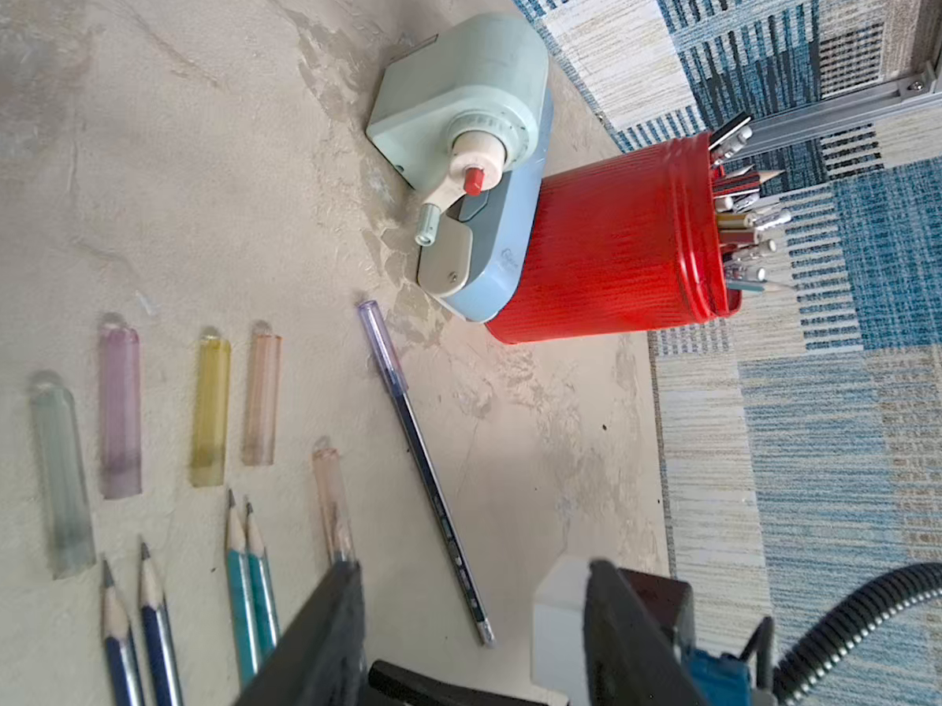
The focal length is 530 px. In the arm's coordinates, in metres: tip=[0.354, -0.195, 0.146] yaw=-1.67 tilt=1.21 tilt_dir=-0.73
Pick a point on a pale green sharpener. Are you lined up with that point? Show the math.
Pale green sharpener: at (464, 83)
Going straight down, the gripper lands at: (123, 563)
Gap right in the picture: about 0.072 m
Gap up in the picture: about 0.188 m
Picture right, in the arm's axes = (cos(yaw), sin(yaw)) = (cos(-1.67), sin(-1.67)) = (-0.099, -0.995)
Picture up, in the arm's axes = (-sin(yaw), cos(yaw)) = (0.995, -0.099)
Move = gap right * picture right + gap up * picture up = 0.072 * (-0.099, -0.995) + 0.188 * (0.995, -0.099) = (0.180, -0.090) m
Target = tip + move = (0.354, -0.195) + (0.180, -0.090) = (0.534, -0.285) m
Length of the move = sqrt(0.180^2 + (-0.090)^2) = 0.201 m
Lined up (within 0.02 m)? 0.201 >= 0.02, so no
